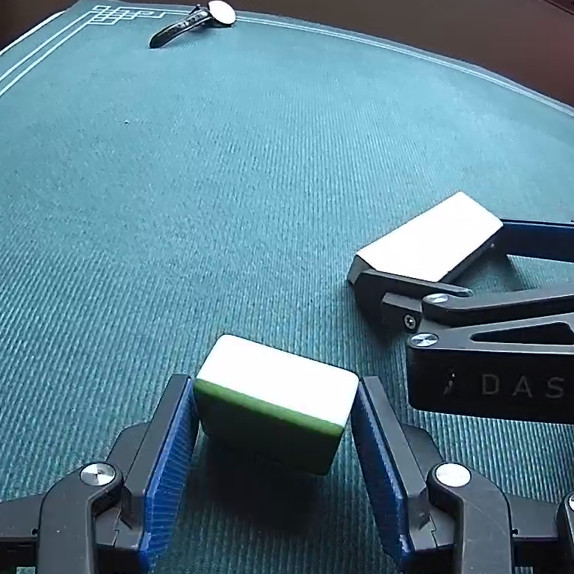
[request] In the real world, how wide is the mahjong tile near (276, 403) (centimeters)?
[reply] approximately 3.7 centimeters
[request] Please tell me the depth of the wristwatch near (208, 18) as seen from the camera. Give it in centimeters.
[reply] approximately 37.6 centimeters
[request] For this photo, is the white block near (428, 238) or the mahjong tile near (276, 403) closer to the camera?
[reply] the mahjong tile
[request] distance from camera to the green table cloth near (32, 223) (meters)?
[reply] approximately 0.178 meters
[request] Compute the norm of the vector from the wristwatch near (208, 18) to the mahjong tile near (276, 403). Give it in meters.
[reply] approximately 0.381 meters
